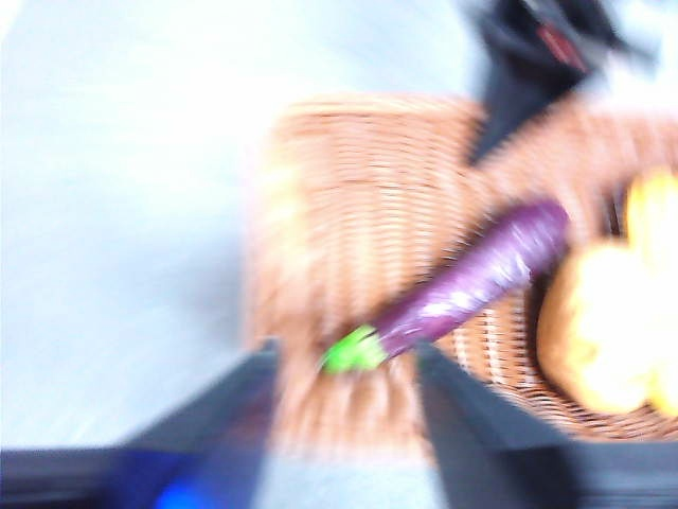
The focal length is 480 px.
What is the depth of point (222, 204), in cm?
34.4
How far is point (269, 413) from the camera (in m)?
0.093
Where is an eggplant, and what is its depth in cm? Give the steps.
Location: (425, 312)
Edges: (358, 369), (565, 211)
Size in the image = √((565 - 358)² + (369 - 211)²) = 260 px
True size ≈ 15.0 cm
Distance = focal length × true size / size in the image = 480 × 15.0 / 260 = 27.7 cm
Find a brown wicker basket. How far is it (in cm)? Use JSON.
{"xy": [368, 195], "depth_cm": 30.5}
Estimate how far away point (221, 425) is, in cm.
6.7
